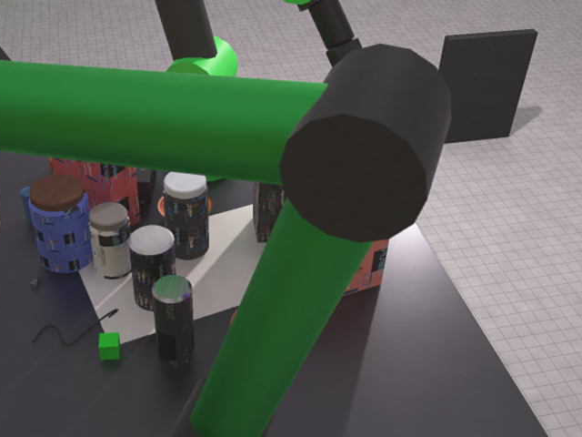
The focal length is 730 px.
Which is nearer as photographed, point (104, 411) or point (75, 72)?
point (75, 72)

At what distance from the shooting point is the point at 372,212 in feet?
1.564

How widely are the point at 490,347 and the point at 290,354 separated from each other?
0.551 m

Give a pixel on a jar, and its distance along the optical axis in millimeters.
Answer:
[110, 239], 1088 millimeters

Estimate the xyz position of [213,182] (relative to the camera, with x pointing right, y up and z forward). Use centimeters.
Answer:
(-14.7, 6.8, 136.6)

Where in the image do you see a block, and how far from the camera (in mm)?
(109, 346), 1005 mm

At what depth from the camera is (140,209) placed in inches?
50.77

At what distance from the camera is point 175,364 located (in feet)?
3.309

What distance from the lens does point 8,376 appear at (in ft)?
3.236

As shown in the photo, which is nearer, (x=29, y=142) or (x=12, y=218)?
(x=29, y=142)

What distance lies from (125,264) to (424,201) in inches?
29.91

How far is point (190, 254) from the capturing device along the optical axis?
117.7 cm

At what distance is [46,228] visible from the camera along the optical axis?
108.7cm

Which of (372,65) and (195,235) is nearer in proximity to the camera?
(372,65)

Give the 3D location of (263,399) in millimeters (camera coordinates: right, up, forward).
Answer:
(-25, -165, 666)

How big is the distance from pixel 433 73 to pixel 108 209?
70.7cm

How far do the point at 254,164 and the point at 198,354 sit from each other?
1.943ft

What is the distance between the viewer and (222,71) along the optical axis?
126.2 cm

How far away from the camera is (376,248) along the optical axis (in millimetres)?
1114
